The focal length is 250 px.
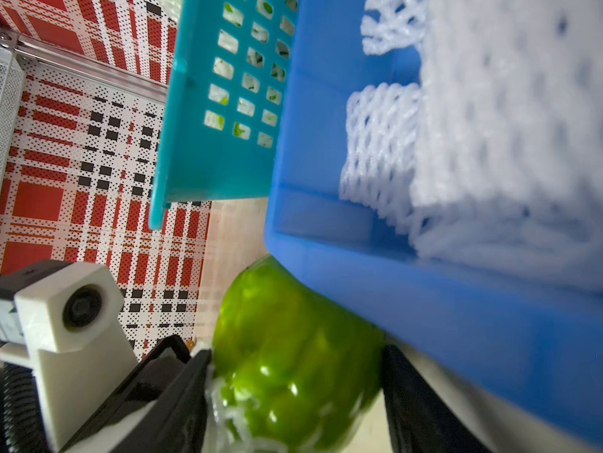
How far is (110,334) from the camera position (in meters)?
0.145

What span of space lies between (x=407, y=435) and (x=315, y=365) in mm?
37

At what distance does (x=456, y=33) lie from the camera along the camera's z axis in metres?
0.064

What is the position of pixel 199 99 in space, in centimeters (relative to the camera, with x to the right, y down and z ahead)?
(-4.1, -4.8, 9.9)

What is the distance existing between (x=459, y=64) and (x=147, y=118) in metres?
0.720

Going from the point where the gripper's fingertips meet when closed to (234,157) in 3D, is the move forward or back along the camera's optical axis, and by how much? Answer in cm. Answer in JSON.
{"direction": "forward", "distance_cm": 2.6}

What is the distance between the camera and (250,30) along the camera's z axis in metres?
0.109

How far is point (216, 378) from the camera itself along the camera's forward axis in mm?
83

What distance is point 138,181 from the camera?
0.597m

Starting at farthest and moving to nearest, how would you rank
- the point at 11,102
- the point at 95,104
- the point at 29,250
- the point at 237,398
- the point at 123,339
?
1. the point at 95,104
2. the point at 29,250
3. the point at 11,102
4. the point at 123,339
5. the point at 237,398

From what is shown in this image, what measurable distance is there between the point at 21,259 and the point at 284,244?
68.5 centimetres

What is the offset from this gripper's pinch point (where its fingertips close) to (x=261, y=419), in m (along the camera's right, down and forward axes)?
(-0.009, 0.004, -0.021)

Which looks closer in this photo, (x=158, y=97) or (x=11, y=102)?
(x=11, y=102)

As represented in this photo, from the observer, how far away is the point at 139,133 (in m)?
0.598

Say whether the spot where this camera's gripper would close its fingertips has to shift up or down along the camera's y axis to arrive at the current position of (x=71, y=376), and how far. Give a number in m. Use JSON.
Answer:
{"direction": "down", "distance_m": 0.022}

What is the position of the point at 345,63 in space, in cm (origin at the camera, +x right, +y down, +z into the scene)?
(2.0, -6.9, 11.5)

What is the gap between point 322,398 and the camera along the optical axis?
0.246ft

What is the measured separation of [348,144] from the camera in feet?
0.378

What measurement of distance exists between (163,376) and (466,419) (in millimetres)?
152

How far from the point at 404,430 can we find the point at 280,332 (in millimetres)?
50

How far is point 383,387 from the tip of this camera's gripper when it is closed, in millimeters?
34

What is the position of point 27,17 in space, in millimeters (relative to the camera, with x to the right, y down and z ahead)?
(-501, -353, 435)

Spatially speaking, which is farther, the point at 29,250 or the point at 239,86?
the point at 29,250

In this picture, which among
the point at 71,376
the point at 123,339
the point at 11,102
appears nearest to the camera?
the point at 71,376

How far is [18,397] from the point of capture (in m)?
0.121

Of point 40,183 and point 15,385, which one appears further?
point 40,183

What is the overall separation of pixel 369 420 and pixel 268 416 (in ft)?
0.250
